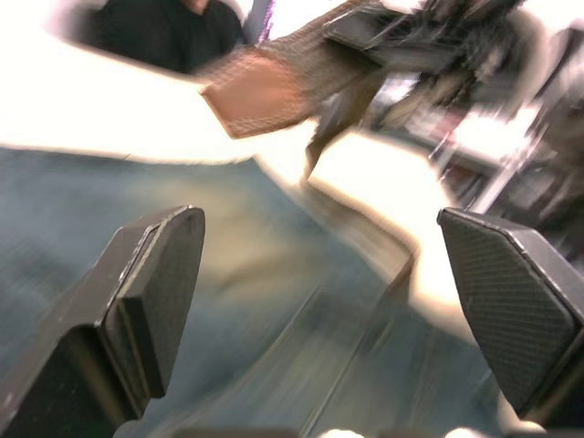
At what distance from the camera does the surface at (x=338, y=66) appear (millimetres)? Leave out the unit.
157
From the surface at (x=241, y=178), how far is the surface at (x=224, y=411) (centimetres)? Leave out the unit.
26.9
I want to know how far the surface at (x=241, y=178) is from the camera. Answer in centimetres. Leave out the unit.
39.8
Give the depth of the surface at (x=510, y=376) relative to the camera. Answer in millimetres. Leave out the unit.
71
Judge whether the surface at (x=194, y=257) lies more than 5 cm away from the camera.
yes
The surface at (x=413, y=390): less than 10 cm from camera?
no
